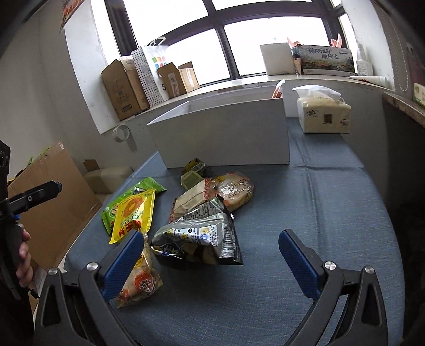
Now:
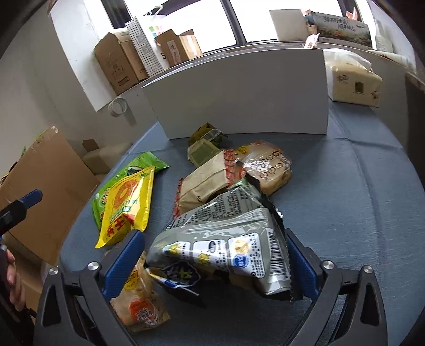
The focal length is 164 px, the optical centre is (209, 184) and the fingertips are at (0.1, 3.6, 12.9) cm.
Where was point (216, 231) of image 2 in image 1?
[193, 224]
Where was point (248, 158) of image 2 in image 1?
[222, 184]
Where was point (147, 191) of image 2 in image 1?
[150, 206]
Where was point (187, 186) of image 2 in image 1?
[179, 203]
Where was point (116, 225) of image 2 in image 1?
[126, 228]
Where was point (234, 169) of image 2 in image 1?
[209, 191]
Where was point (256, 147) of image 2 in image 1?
[230, 176]
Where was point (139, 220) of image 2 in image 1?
[144, 225]
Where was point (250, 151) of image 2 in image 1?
[225, 179]
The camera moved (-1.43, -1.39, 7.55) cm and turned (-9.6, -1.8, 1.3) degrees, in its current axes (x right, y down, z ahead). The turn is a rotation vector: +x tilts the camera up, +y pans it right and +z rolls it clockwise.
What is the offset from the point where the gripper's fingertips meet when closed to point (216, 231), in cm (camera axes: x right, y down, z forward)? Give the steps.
In image 1: (193, 224)
Lens distortion: small
Without the rotation = (193, 224) rotated by (9.6, 1.8, -1.3) degrees = (199, 196)
Disparity in y = 196 - 231 = -35 px
Pixels from centre = 196 - 184 = 12 px
Depth = (focal length * move down - pixels from centre * move ahead) / disparity = (164 * (-1.39) - 12 * 7.55) / (-35) = (-227.96 - 90.6) / (-35) = -318.56 / (-35) = 9.1 cm
Right of the camera = (x - centre x) * depth / focal length = (216 - 209) * 9.1 / 164 = 0.4 cm
Down from the camera = (y - centre y) * depth / focal length = (231 - 184) * 9.1 / 164 = 2.6 cm
Offset = (right, down, depth) - fingertips = (0.4, 2.6, 9.1) - (0.1, 3.6, 12.9) = (0.3, -1.0, -3.8) cm
Between the fingers? no
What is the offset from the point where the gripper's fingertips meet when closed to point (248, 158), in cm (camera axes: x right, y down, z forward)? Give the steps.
In image 1: (222, 184)
Lens distortion: small
Without the rotation = (222, 184) rotated by (9.6, 1.8, -1.3) degrees = (227, 156)
Disparity in x = 227 - 248 = -21 px
Pixels from centre = 227 - 209 = 18 px
Depth = (focal length * move right - pixels from centre * move ahead) / disparity = (164 * (-1.43) - 18 * 7.55) / (-21) = (-234.52 - 135.9) / (-21) = -370.42 / (-21) = 17.6 cm
Right of the camera = (x - centre x) * depth / focal length = (248 - 209) * 17.6 / 164 = 4.2 cm
Down from the camera = (y - centre y) * depth / focal length = (158 - 184) * 17.6 / 164 = -2.8 cm
Offset = (right, down, depth) - fingertips = (4.2, -2.8, 17.6) - (0.1, 3.6, 12.9) = (4.1, -6.4, 4.7) cm
Between the fingers? no
